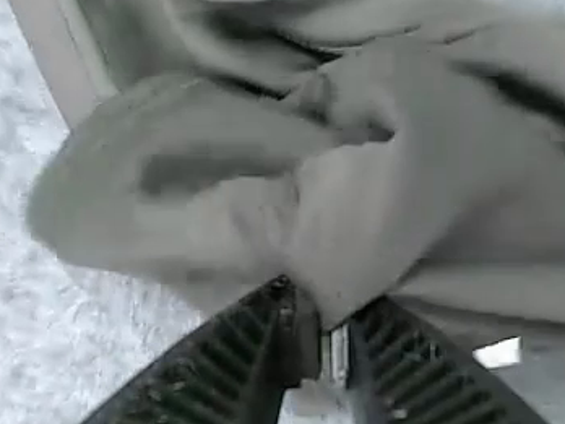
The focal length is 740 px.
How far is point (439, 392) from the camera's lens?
0.328ft

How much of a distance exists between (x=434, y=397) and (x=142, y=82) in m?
0.130

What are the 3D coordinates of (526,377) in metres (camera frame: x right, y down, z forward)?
(0.079, 0.054, 0.236)

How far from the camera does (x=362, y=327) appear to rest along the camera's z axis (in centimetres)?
12.3

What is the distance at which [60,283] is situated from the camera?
0.234 metres

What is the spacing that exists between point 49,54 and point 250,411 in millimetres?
152

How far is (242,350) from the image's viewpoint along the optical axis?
4.36 inches

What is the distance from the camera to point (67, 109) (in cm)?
21.9

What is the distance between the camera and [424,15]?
20.1 centimetres

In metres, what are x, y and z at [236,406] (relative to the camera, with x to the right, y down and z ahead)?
(-0.006, 0.025, 0.098)

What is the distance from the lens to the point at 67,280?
0.234 m

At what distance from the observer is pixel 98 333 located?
23.6cm

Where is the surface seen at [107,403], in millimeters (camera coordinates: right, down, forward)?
(-22, 24, 98)

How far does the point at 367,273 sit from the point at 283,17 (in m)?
0.091

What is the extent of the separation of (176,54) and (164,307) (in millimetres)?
78

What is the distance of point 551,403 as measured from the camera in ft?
0.789
